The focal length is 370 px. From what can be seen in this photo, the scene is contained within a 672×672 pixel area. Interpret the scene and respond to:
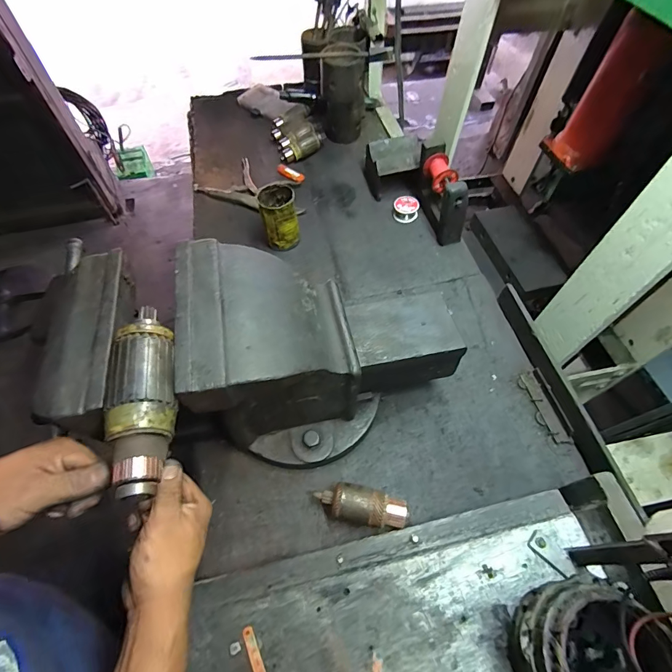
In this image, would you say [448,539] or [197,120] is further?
[197,120]

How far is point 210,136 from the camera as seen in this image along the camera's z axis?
41.26 inches

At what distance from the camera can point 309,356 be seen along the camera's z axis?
41.1 cm

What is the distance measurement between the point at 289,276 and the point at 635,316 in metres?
0.88

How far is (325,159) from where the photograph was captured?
0.99 meters

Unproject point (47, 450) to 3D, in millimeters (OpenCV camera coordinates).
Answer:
(-260, 104, 337)

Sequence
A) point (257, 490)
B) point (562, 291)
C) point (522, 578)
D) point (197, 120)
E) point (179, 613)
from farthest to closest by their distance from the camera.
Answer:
point (197, 120), point (562, 291), point (257, 490), point (522, 578), point (179, 613)

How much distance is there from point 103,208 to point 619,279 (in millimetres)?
2157

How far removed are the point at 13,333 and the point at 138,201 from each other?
37.59 inches

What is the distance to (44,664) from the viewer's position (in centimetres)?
32.2

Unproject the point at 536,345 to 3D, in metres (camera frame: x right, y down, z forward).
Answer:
(0.340, 0.016, 0.631)

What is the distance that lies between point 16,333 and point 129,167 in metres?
1.23

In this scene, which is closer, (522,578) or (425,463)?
(522,578)

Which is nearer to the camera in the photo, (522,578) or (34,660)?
(34,660)

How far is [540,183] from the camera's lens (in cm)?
204.5

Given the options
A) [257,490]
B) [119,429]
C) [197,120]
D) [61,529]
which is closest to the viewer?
[119,429]

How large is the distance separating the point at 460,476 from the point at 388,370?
20.9 cm

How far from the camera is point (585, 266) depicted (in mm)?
644

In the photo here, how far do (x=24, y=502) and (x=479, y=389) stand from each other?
60.5cm

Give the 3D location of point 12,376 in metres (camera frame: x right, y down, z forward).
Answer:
(-1.352, 0.171, 1.559)

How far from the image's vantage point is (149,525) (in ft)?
1.14

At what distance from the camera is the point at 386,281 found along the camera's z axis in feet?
2.46

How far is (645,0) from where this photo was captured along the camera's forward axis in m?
0.47
